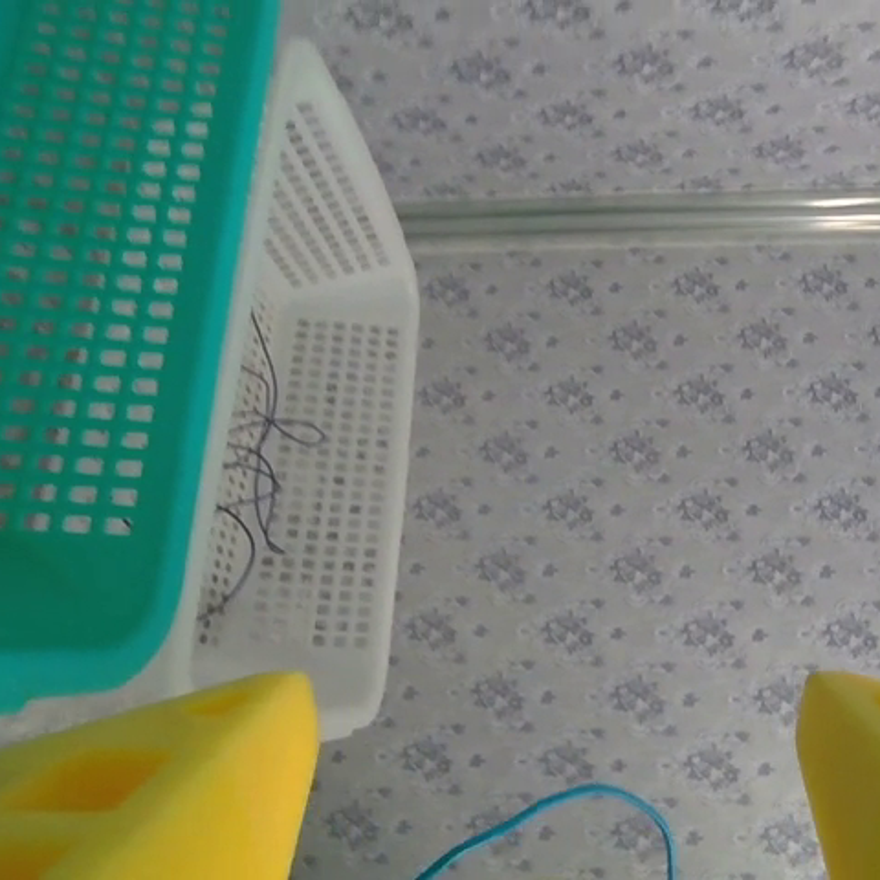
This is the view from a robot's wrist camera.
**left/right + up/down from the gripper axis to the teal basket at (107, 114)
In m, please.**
Left: 0.19m, then up: 0.07m

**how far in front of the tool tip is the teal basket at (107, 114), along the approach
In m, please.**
0.26m

